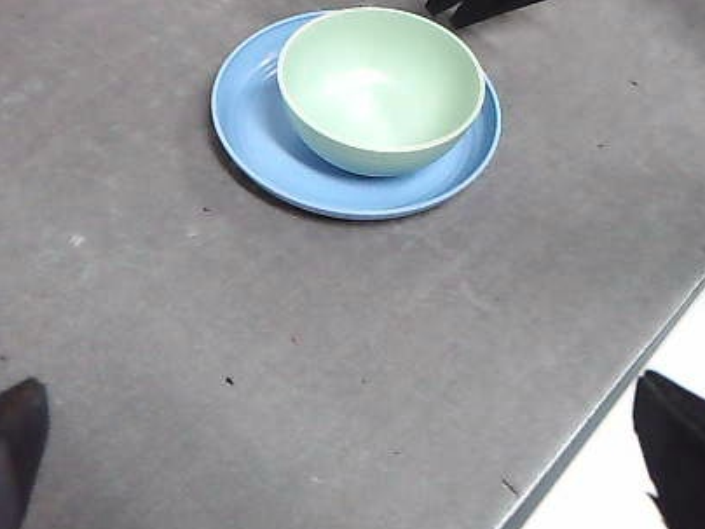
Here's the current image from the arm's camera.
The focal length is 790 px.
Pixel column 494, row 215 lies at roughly 20.8 inches from the camera.
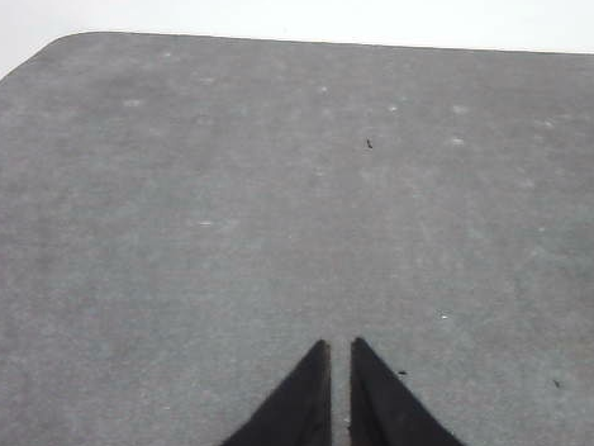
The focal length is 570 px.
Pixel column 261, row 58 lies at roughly 25.9 inches from the camera.
